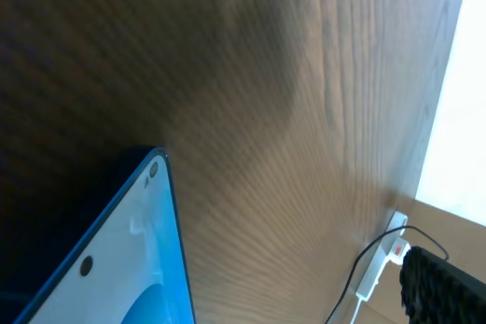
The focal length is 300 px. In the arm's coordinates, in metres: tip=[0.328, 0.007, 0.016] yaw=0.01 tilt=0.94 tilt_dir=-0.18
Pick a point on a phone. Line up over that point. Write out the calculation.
Phone: at (117, 282)
Where the gripper would land: (191, 213)
Error right in the picture ≈ -0.034 m
Error up in the picture ≈ 0.009 m, after correcting for the viewing angle (in raw pixels, the point is below the landing spot)
Picture right, in the arm's axes = (cos(yaw), sin(yaw)) = (cos(0.01), sin(0.01)) = (1.000, 0.010)
Picture up, in the arm's axes = (-sin(yaw), cos(yaw)) = (-0.010, 1.000)
Move = error right * picture right + error up * picture up = -0.034 * (1.000, 0.010) + 0.009 * (-0.010, 1.000) = (-0.034, 0.009) m
Target = tip + move = (0.328, 0.007) + (-0.034, 0.009) = (0.294, 0.016) m
Distance to move = sqrt((-0.034)^2 + 0.009^2) = 0.035 m
Lined up to begin with (within 0.02 m)? 0.035 >= 0.02, so no
